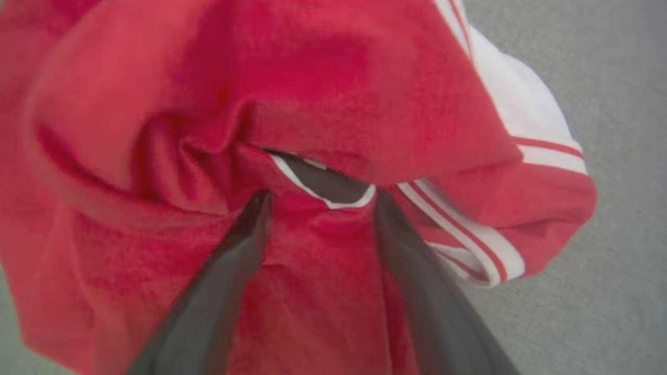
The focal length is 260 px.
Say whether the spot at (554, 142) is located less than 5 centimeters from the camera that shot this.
No
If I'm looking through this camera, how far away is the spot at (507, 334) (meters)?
Its depth is about 0.124 meters.
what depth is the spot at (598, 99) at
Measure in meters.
That's 0.139 meters.
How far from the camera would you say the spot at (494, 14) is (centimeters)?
I'd say 13.8 centimeters.
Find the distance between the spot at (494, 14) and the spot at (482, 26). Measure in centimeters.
Straight line: 1.3 centimeters.
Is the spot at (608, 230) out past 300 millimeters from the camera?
No
